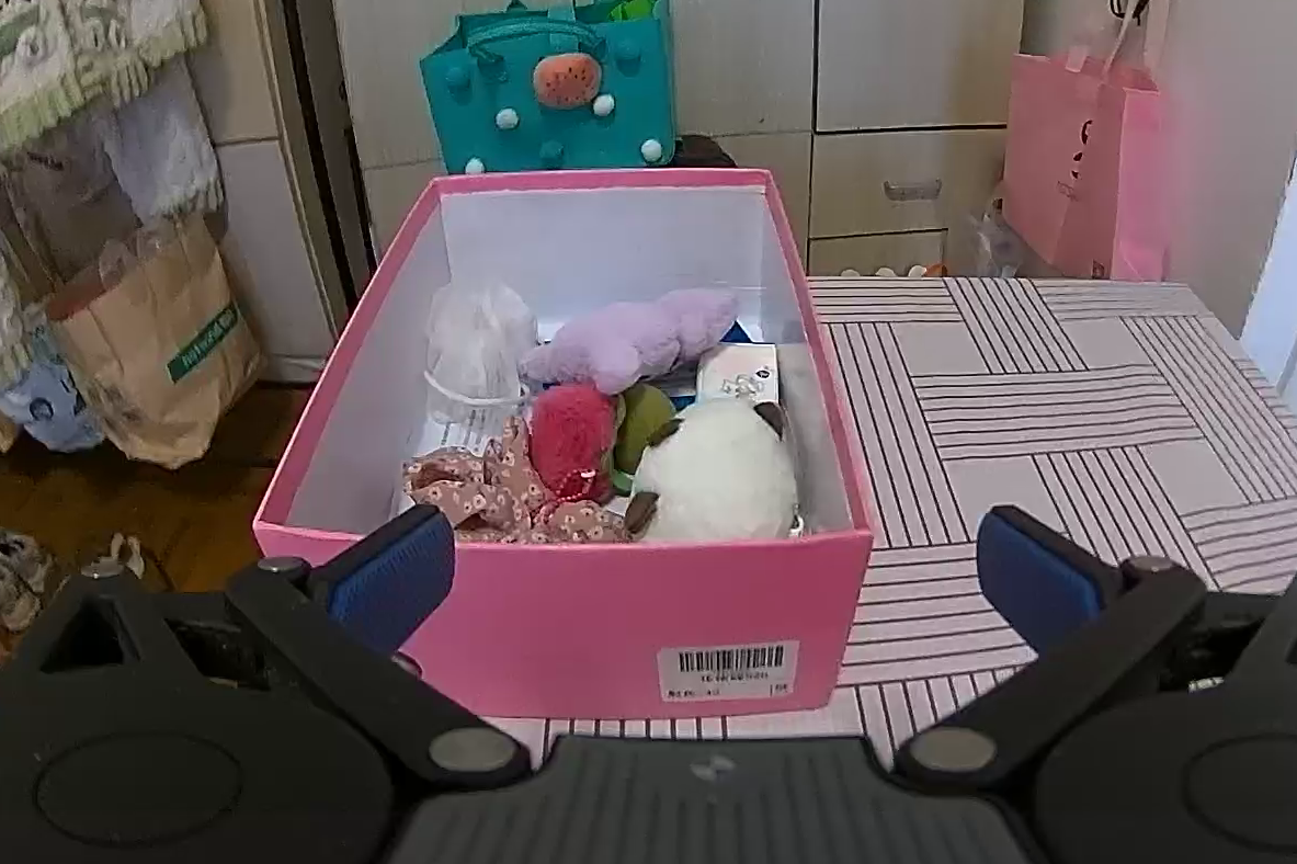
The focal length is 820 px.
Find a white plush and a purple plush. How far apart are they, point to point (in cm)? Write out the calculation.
White plush: pixel (723, 463), depth: about 32.4 cm
Purple plush: pixel (643, 334), depth: about 38.7 cm
Difference in the image plane: about 6.2 cm
Depth difference = 38.7 - 32.4 = 6.3 cm
Total distance = sqrt(difference in the image plane^2 + depth difference^2) = sqrt(6.2^2 + 6.3^2) = 8.8 cm
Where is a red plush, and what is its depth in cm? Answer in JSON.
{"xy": [571, 435], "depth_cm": 36.5}
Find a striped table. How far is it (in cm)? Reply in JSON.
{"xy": [1079, 412], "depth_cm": 45.5}
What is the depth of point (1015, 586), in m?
0.120
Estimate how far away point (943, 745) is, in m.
0.058
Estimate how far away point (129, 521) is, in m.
1.176
